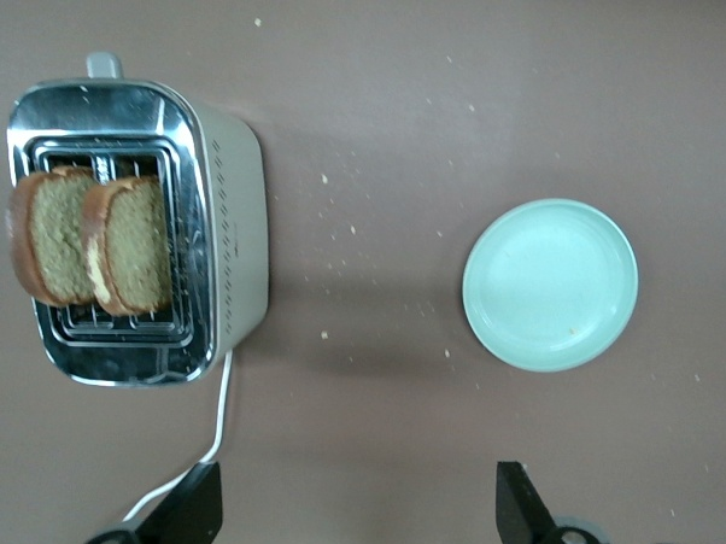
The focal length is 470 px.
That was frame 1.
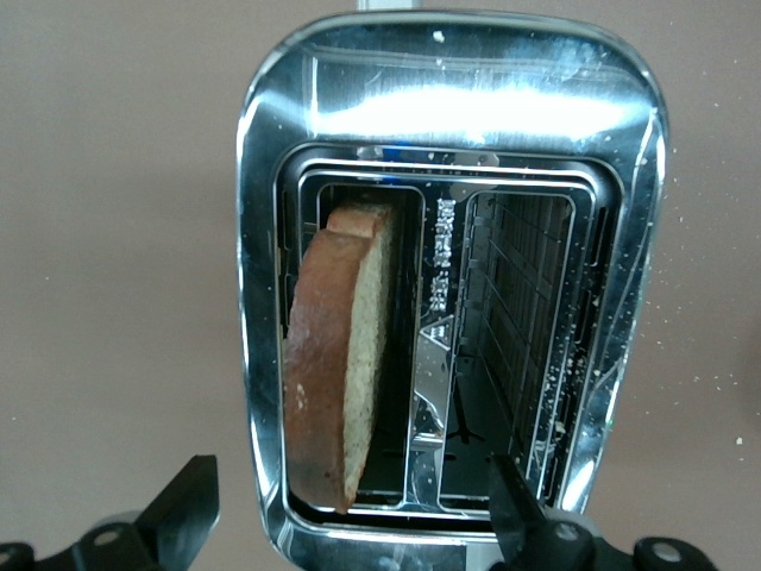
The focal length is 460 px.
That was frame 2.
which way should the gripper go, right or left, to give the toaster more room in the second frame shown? Left.
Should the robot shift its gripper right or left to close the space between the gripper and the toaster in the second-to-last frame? Left.
